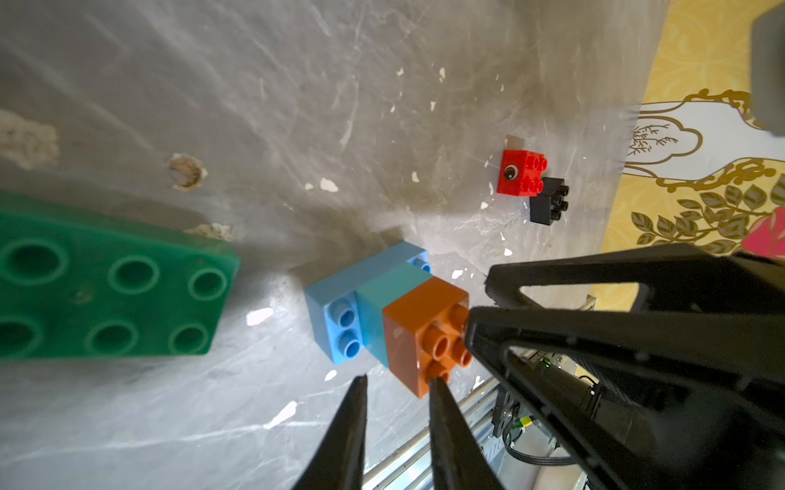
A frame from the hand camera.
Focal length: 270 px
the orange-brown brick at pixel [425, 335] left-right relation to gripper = Right
